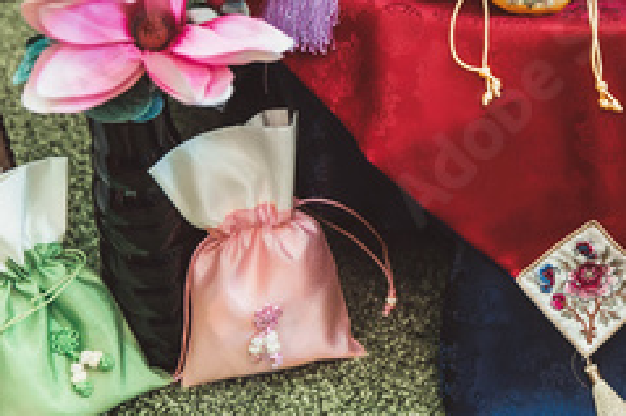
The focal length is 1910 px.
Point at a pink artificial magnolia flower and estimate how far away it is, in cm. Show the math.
Pixel: (140, 48)
Opposite edges: (40, 56), (292, 43)
Size in the image = sqrt((292 - 40)**2 + (56 - 43)**2) = 252 px
Physical size ~ 13.9 cm
Depth = focal length * physical size / size in the image = 1910 * 13.9 / 252 = 105.4 cm
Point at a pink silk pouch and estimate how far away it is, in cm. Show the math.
Pixel: (252, 257)
Opposite edges: (229, 129), (273, 370)
Size in the image = sqrt((273 - 229)**2 + (370 - 129)**2) = 245 px
Physical size ~ 15.3 cm
Depth = focal length * physical size / size in the image = 1910 * 15.3 / 245 = 119.3 cm
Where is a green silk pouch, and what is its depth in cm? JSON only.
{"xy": [51, 349], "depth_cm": 118.2}
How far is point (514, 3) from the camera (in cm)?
109.3
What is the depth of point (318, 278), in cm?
120.9
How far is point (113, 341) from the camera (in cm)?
119.8
